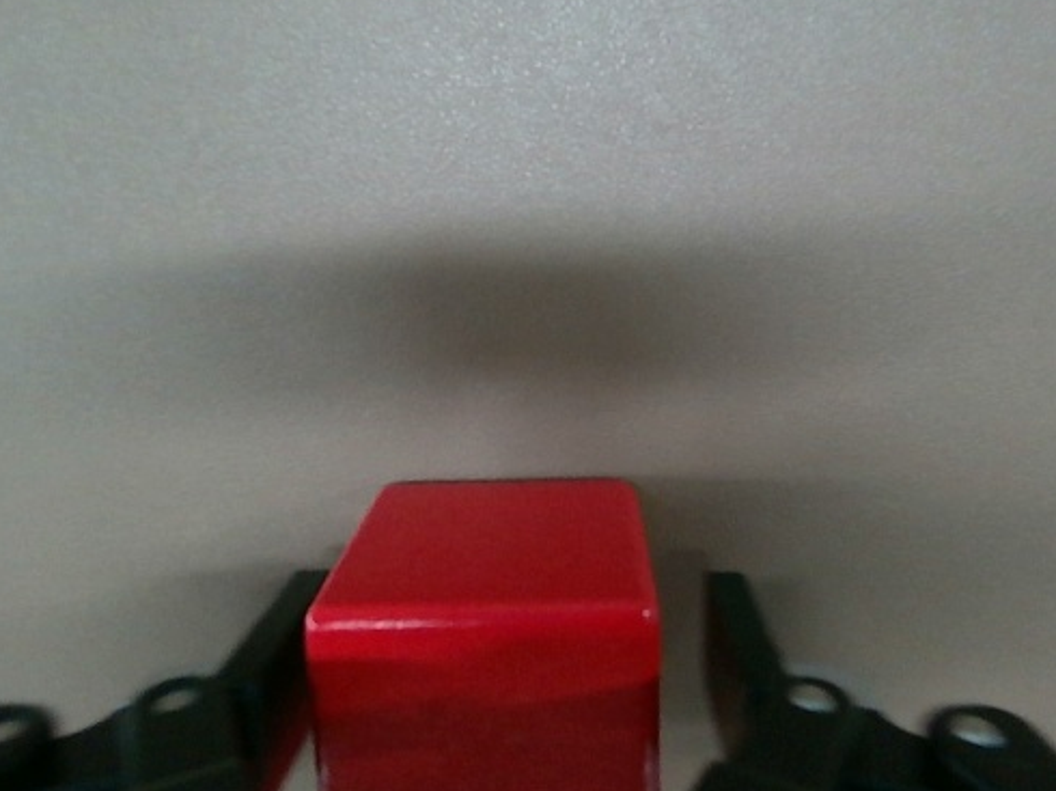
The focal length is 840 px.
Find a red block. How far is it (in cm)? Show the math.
Position in the image: (485, 617)
Endpoints: (307, 640), (658, 640)
Size in pixels = 658 - 307 = 351 px
True size ≈ 4.8 cm
Distance = focal length · true size / size in pixels = 840 · 4.8 / 351 = 11.5 cm
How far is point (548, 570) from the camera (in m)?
0.12
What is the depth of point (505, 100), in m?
0.15
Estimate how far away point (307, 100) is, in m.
0.15
